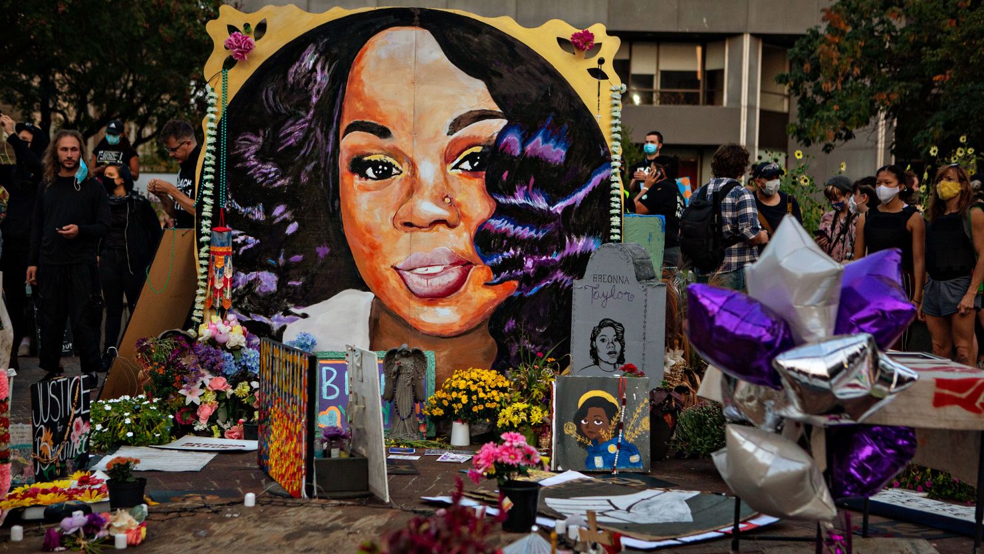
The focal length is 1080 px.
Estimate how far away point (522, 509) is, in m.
5.367
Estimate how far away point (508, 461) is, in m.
5.391
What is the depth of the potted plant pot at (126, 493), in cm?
552.7
